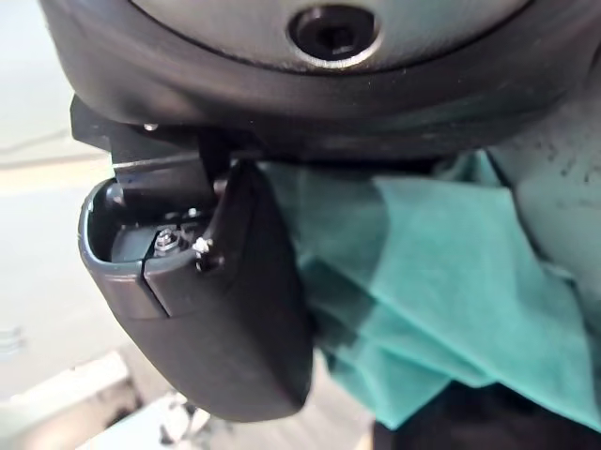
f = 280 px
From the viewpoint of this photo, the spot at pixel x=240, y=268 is 6.1cm away.
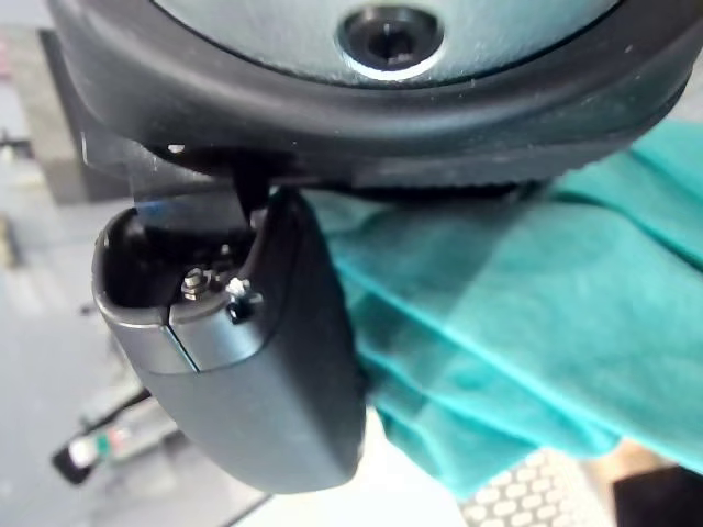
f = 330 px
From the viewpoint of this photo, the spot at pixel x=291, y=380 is 6.4cm away.
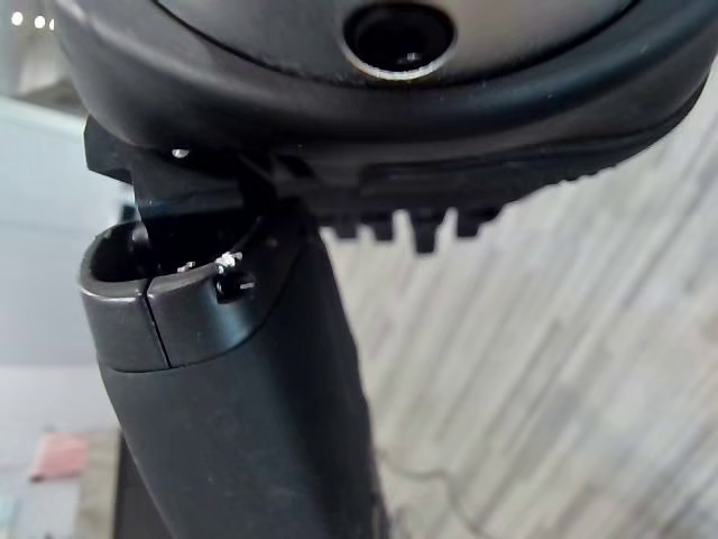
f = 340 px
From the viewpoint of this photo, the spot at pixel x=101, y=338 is 6.1cm away.
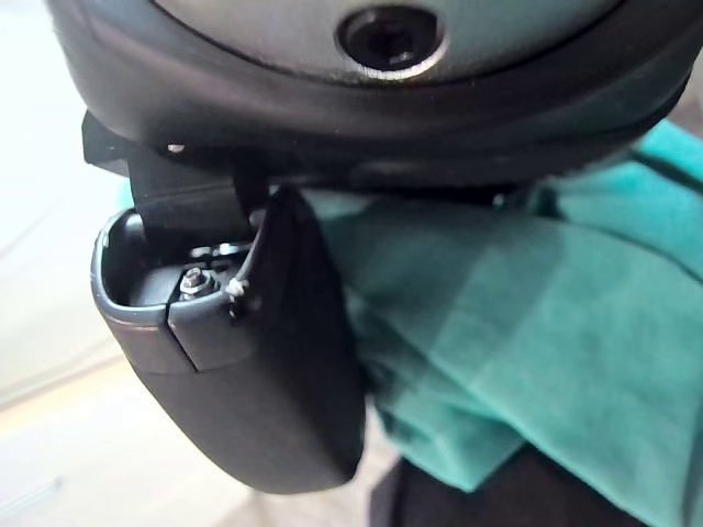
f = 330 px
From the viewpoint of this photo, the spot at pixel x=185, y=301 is 5.6cm away.
